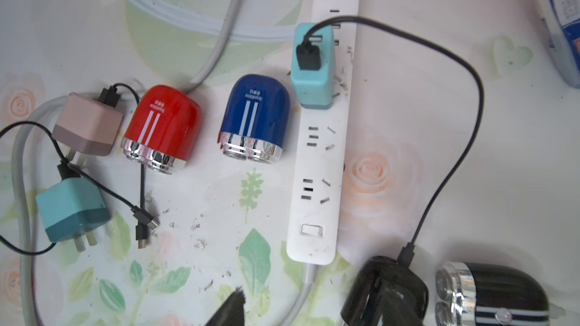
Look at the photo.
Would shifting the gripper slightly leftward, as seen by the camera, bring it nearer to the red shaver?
Yes
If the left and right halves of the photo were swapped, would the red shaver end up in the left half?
No
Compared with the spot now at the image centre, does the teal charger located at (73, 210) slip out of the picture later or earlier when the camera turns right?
Earlier
